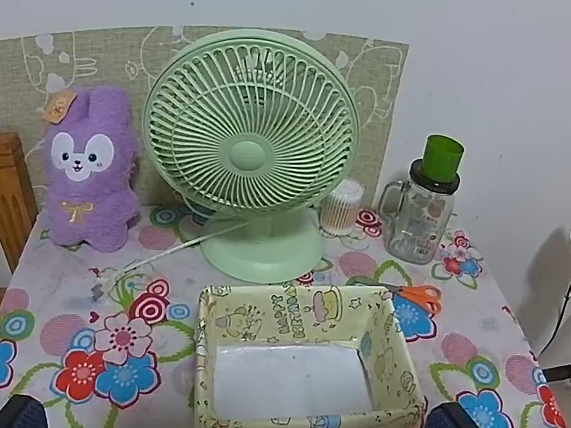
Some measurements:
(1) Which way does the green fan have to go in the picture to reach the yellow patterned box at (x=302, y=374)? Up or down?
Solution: Down.
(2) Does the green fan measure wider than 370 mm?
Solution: No.
